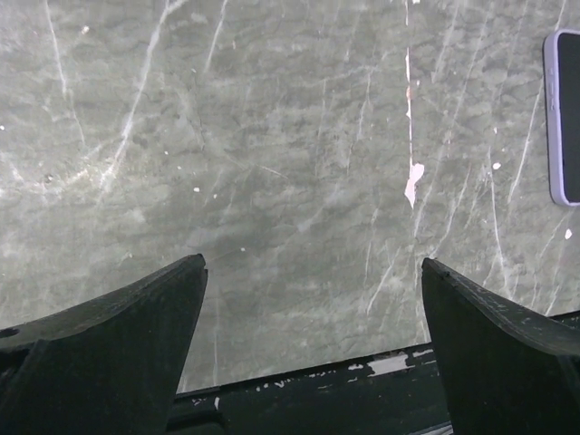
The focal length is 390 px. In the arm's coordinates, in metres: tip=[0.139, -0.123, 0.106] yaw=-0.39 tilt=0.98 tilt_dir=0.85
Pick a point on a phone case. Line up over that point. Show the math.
Phone case: pixel (551, 41)
Going straight down, the gripper lands at: (248, 250)
Error right in the picture ≈ 0.254 m
Error up in the picture ≈ 0.175 m
Picture right, in the arm's axes = (cos(yaw), sin(yaw)) = (cos(-0.39), sin(-0.39)) = (0.925, -0.380)
Picture up, in the arm's axes = (-sin(yaw), cos(yaw)) = (0.380, 0.925)
Move = error right × picture right + error up × picture up = 0.254 × (0.925, -0.380) + 0.175 × (0.380, 0.925) = (0.301, 0.065) m
New position = tip + move = (0.139, -0.123) + (0.301, 0.065) = (0.440, -0.058) m
Length of the move = √(0.301² + 0.065²) = 0.308 m
Lined up before the move (within 0.02 m)? 0.308 ≥ 0.02, so no
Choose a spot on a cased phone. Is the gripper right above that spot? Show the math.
Cased phone: pixel (575, 50)
Going straight down, the gripper lands at: (248, 250)
Error right in the picture ≈ 0.280 m
Error up in the picture ≈ 0.170 m
Picture right, in the arm's axes = (cos(yaw), sin(yaw)) = (cos(-0.39), sin(-0.39)) = (0.925, -0.380)
Picture up, in the arm's axes = (-sin(yaw), cos(yaw)) = (0.380, 0.925)
Move = error right × picture right + error up × picture up = 0.280 × (0.925, -0.380) + 0.170 × (0.380, 0.925) = (0.324, 0.051) m
New position = tip + move = (0.139, -0.123) + (0.324, 0.051) = (0.463, -0.072) m
Length of the move = √(0.324² + 0.051²) = 0.328 m
Lined up (within 0.02 m)? 0.328 ≥ 0.02, so no
